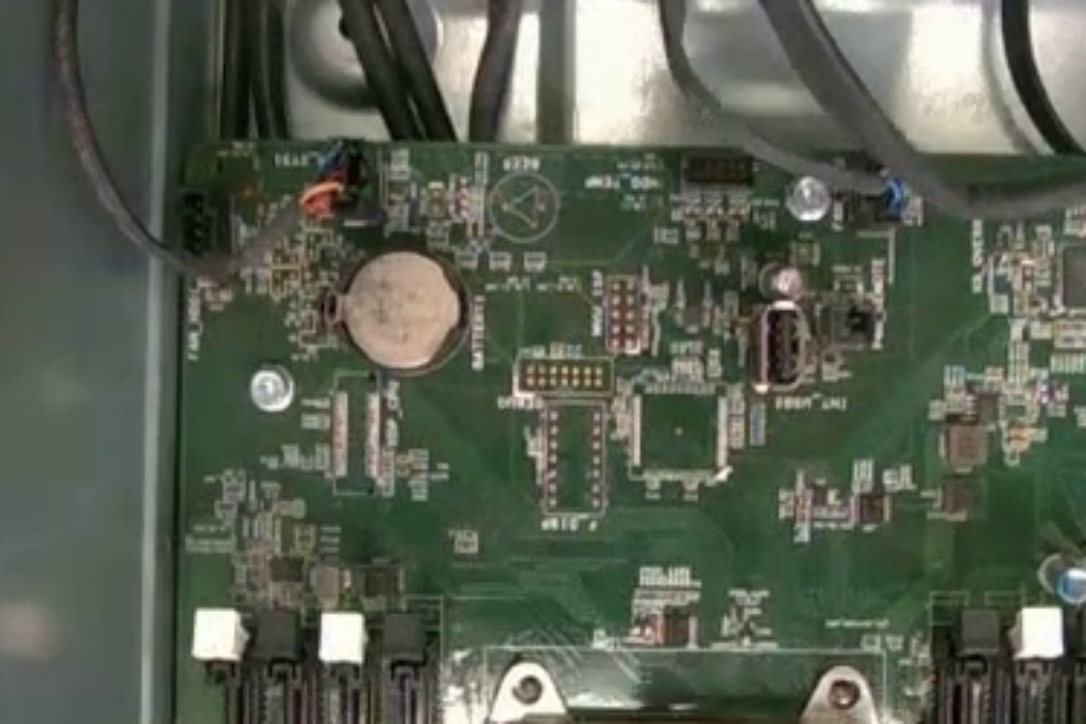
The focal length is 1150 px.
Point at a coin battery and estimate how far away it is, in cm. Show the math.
Pixel: (398, 311)
Edge pixels: (360, 267), (444, 351)
Size in the image = sqrt((444 - 360)^2 + (351 - 267)^2) = 119 px
True size ≈ 2.1 cm
Depth = focal length * true size / size in the image = 1150 * 2.1 / 119 = 20.3 cm
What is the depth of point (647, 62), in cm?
21.9
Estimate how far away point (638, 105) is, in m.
0.219
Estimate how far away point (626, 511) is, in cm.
20.4
